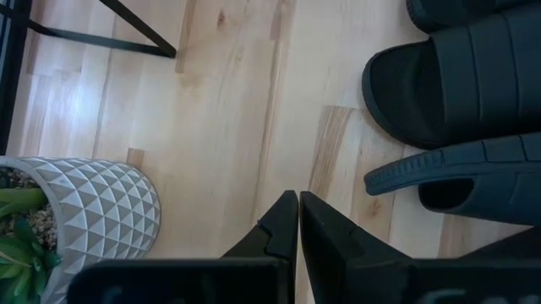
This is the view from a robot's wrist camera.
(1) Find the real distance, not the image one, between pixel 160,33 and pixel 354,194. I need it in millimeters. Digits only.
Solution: 291
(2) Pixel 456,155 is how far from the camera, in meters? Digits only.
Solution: 0.175
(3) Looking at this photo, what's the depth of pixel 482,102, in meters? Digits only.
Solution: 0.210
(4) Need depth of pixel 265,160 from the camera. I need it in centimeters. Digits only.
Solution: 29.6
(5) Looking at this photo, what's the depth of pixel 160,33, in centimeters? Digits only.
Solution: 32.7
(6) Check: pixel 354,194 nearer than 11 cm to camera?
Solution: No
